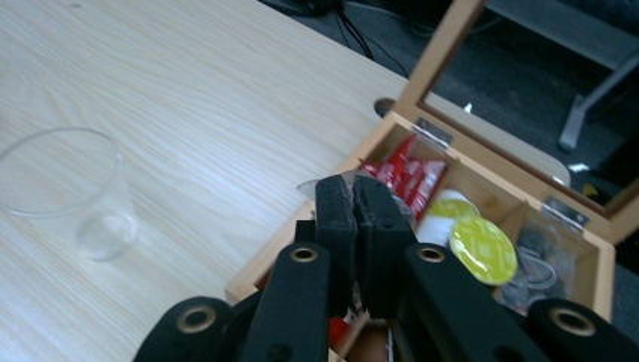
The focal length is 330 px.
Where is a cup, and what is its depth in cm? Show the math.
Position in the image: (62, 184)
Edges: (69, 128), (69, 242)
Span in the image = 242 - 128 = 114 px
Real span ≈ 7.9 cm
Distance from the camera = focal length * real span / span in the image = 330 * 7.9 / 114 = 22.9 cm
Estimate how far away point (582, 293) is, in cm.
25.8
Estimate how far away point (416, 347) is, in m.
0.068
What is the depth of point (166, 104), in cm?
37.4
